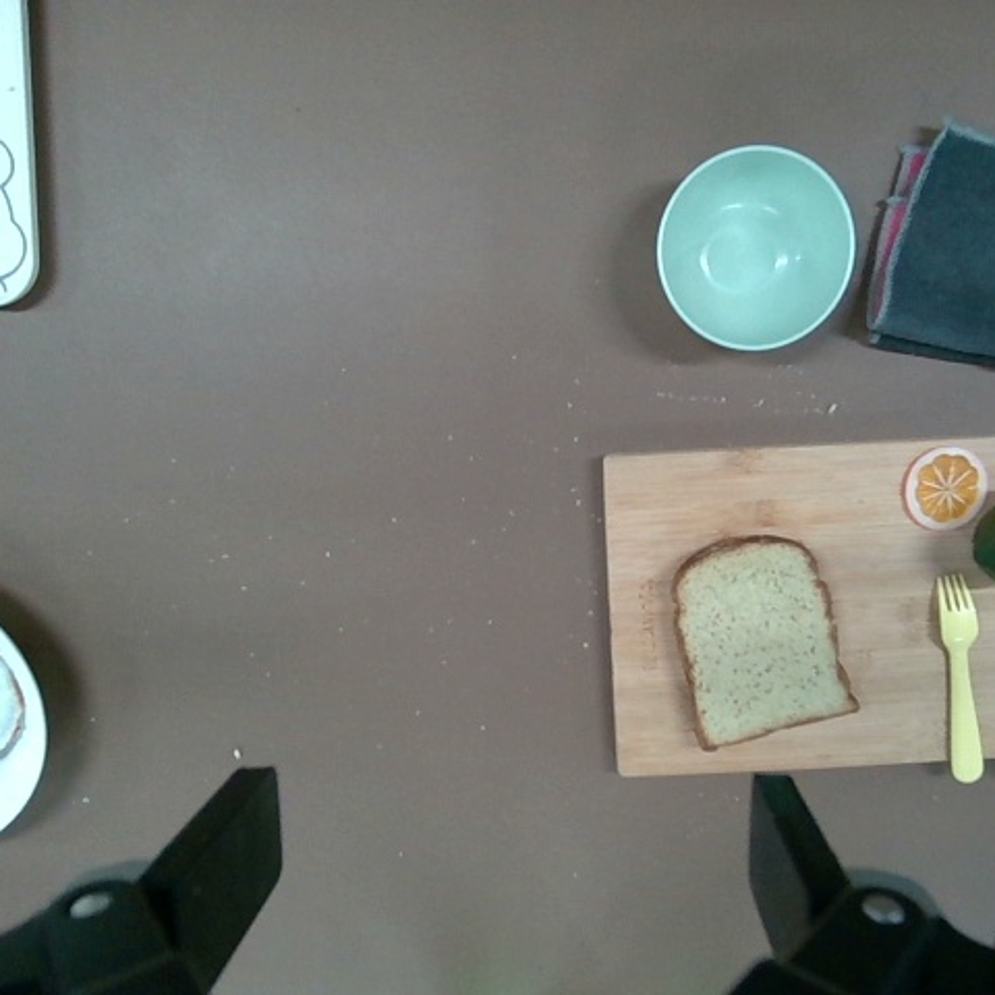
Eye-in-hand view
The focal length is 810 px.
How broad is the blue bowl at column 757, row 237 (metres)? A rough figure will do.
0.12
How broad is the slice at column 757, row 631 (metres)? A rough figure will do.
0.11
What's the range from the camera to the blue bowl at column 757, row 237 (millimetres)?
520
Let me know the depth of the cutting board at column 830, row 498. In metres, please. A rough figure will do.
0.55
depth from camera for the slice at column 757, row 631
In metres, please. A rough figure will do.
0.55
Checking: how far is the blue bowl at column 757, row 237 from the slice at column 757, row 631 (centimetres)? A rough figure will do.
26
